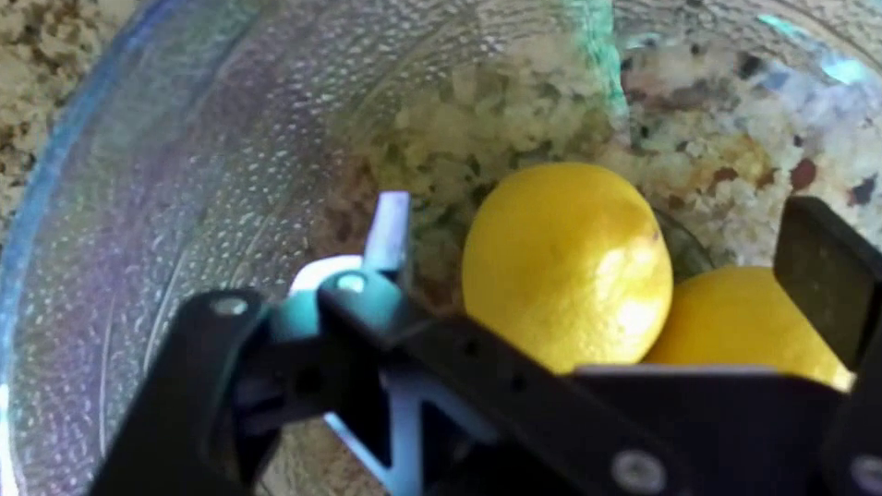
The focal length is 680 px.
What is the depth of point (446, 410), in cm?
8.7
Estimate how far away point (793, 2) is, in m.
0.187
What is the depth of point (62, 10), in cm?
22.7
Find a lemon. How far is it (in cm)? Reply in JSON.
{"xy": [567, 268], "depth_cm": 17.1}
